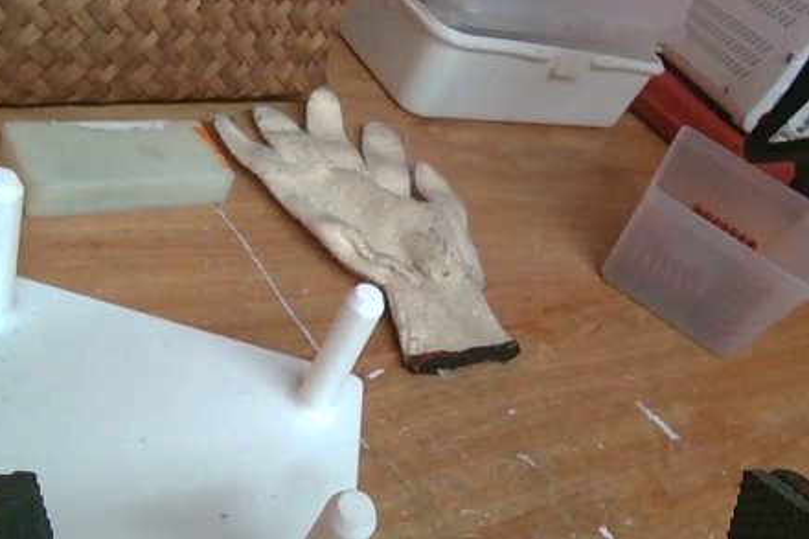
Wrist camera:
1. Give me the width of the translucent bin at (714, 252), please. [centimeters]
10.4 cm.
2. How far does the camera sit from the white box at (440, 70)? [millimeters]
499 mm.
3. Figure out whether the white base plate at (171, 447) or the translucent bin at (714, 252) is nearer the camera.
The white base plate.
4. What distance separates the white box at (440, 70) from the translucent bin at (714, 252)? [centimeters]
21.6 cm.
